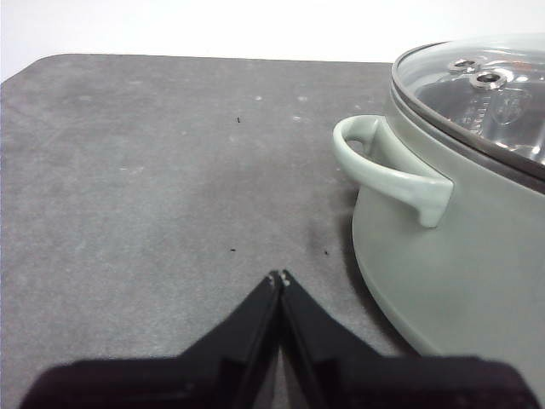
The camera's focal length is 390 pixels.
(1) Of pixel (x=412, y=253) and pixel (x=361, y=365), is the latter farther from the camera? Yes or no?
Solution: no
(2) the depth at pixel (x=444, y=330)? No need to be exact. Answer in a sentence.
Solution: From where the picture was taken, pixel (x=444, y=330) is about 190 mm away.
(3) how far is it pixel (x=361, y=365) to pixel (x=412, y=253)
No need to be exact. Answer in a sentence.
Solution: The segment joining pixel (x=361, y=365) and pixel (x=412, y=253) has a length of 153 mm.
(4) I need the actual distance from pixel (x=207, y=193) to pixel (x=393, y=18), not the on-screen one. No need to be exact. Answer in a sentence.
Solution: The actual distance between pixel (x=207, y=193) and pixel (x=393, y=18) is close to 565 mm.
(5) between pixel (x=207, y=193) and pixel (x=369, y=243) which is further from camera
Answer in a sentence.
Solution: Seen from the camera, of pixel (x=207, y=193) and pixel (x=369, y=243) the further one is pixel (x=207, y=193).
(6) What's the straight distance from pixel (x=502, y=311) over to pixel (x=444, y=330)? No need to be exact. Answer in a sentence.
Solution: Taking depth into account, pixel (x=502, y=311) and pixel (x=444, y=330) are 35 mm apart.
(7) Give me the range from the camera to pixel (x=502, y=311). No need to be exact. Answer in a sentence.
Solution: Relative to the camera, pixel (x=502, y=311) sits at a depth of 163 mm.
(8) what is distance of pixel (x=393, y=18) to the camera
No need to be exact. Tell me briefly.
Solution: Looking through the camera, pixel (x=393, y=18) is about 720 mm away.
